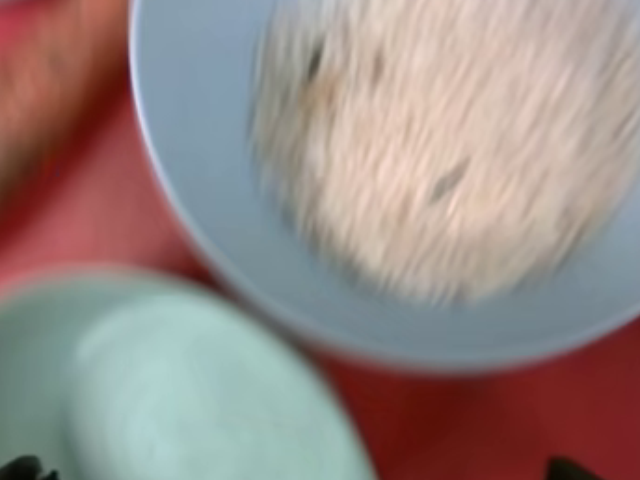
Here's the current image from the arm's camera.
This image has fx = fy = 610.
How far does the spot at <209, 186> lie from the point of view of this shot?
Around 12.9 cm
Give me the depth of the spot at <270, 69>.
Around 14.3 cm
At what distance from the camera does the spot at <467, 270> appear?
Around 13.6 cm
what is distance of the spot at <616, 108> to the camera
Around 13.3 cm
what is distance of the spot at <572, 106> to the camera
Around 13.5 cm
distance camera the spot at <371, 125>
Around 14.0 cm
